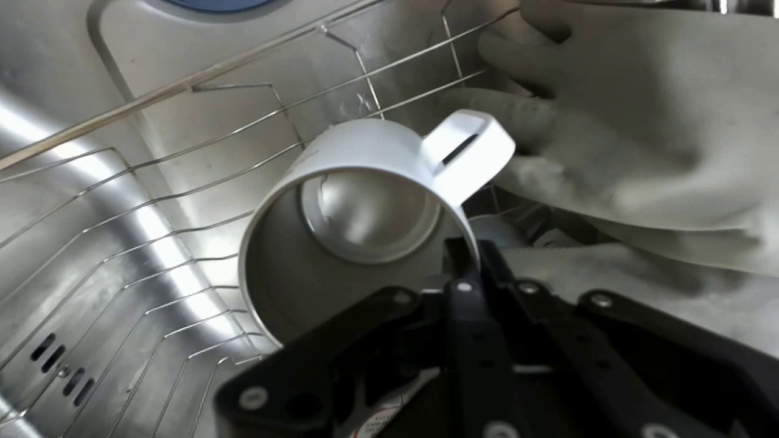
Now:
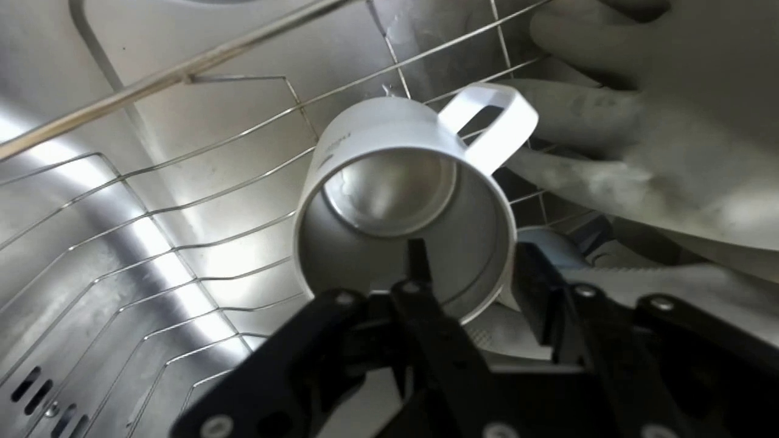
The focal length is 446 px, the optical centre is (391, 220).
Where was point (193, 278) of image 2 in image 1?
[189, 259]
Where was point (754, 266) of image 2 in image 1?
[646, 242]
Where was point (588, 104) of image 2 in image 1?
[517, 109]
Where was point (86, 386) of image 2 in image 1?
[92, 354]
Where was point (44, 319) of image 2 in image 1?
[58, 293]
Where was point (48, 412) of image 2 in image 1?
[61, 373]
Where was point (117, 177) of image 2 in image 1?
[126, 169]
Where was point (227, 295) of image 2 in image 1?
[219, 274]
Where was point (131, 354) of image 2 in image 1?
[133, 329]
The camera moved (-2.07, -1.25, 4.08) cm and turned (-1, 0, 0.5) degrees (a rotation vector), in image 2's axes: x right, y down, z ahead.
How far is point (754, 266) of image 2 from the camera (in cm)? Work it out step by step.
Match in image 1: (646, 242)
Lens distortion: small
Corrected for the turn = (646, 242) rotated by (1, 0, -0.5) degrees = (646, 232)
Shift in x = 646 − 754 = -108 px
Pixels from centre = 646 − 391 = 255 px
Depth = (focal length × move right − pixels from centre × move ahead) / shift = (446 × (-2.07) − 255 × 4.08) / (-108) = (-923.22 − 1040.4) / (-108) = -1963.62 / (-108) = 18.2 cm
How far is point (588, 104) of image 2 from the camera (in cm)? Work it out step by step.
Match in image 1: (517, 109)
Lens distortion: small
Corrected for the turn = (517, 109) rotated by (1, 0, -0.5) degrees = (517, 100)
Shift in x = 517 − 588 = -71 px
Pixels from centre = 517 − 391 = 126 px
Depth = (focal length × move right − pixels from centre × move ahead) / shift = (446 × (-2.07) − 126 × 4.08) / (-71) = (-923.22 − 514.08) / (-71) = -1437.3 / (-71) = 20.2 cm
